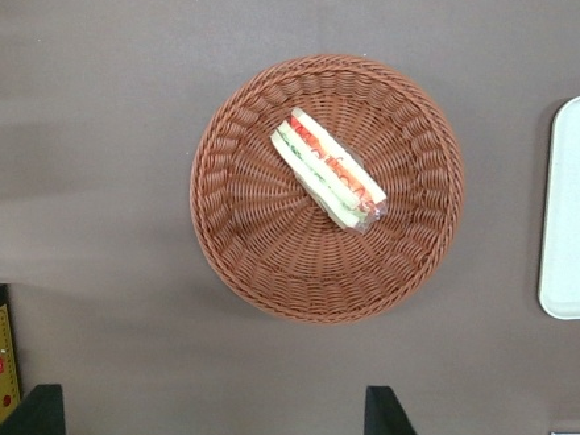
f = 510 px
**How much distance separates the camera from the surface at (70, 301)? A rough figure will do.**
The surface at (70, 301) sits about 63 cm away.

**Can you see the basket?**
Yes

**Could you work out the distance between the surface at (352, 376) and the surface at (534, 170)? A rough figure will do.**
Straight line: 33 cm.

